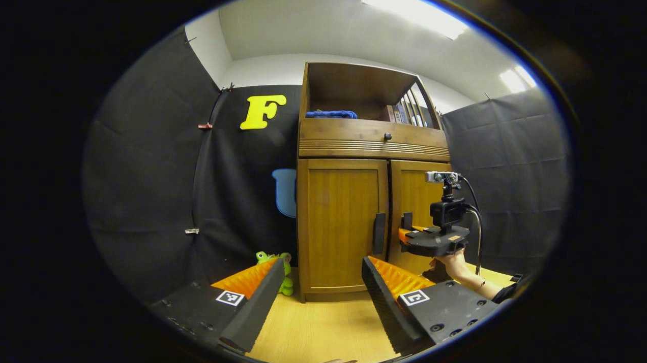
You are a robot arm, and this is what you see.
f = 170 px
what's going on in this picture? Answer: a fisheye view past two gripper jaws shows a wooden cabinet against black curtains, with big letters on the curtain, a green toy on the floor and a person's hand holding a black device with a camera on top.
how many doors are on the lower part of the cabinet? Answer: there are two doors.
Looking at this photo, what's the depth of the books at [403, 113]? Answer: approximately 798 millimeters
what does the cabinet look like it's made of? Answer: it looks like it's made of wood.
